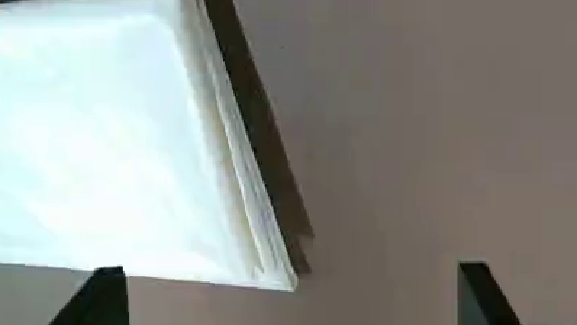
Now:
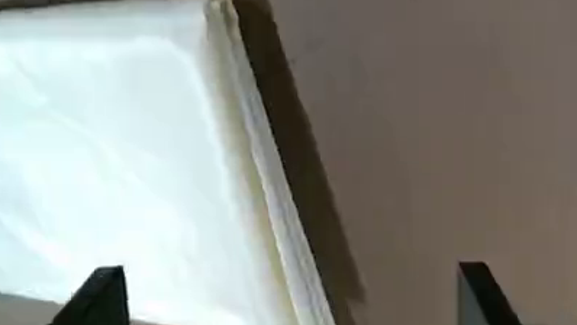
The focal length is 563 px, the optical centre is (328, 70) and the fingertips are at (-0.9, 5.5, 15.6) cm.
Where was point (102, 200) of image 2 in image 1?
[95, 165]
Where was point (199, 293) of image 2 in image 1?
[178, 241]
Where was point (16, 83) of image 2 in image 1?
[22, 63]
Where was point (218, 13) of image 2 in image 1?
out of view
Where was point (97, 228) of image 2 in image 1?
[91, 190]
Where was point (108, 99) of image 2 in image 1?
[99, 72]
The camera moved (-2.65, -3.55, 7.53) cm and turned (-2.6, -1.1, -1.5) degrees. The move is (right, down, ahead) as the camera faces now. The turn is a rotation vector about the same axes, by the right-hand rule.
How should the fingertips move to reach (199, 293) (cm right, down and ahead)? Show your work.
Same point in image 1: (178, 241)
Lens distortion: small
Corrected for the turn = (178, 241) rotated by (2.6, 1.1, 1.5) degrees = (187, 209)
Parallax in y = 209 - 293 = -84 px
Pixels from centre = 209 - 70 = 139 px
Depth = (focal length * move down - pixels from centre * move ahead) / parallax = (563 * (-3.55) - 139 * 7.53) / (-84) = (-1998.65 - 1046.67) / (-84) = -3045.32 / (-84) = 36.3 cm
Right of the camera = (x - centre x) * depth / focal length = (199 - 328) * 36.3 / 563 = -8.3 cm
Down from the camera = (y - centre y) * depth / focal length = (293 - 70) * 36.3 / 563 = 14.4 cm
Offset = (right, down, depth) - fingertips = (-8.3, 14.4, 36.3) - (-0.9, 5.5, 15.6) = (-7.4, 8.9, 20.7) cm
Between the fingers? no
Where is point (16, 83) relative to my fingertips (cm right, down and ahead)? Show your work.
Same point in image 1: (22, 63)
Lens distortion: small
Corrected for the turn = (22, 63) rotated by (2.6, 1.1, 1.5) degrees = (36, 30)
Parallax in y = 30 - 83 = -53 px
Pixels from centre = 30 - 70 = -40 px
Depth = (focal length * move down - pixels from centre * move ahead) / parallax = (563 * (-3.55) - (-40) * 7.53) / (-53) = (-1998.65 - (-301.2)) / (-53) = -1697.45 / (-53) = 32.0 cm
Right of the camera = (x - centre x) * depth / focal length = (16 - 328) * 32.0 / 563 = -17.7 cm
Down from the camera = (y - centre y) * depth / focal length = (83 - 70) * 32.0 / 563 = 0.7 cm
Offset = (right, down, depth) - fingertips = (-17.7, 0.7, 32.0) - (-0.9, 5.5, 15.6) = (-16.8, -4.8, 16.4) cm
Between the fingers? no
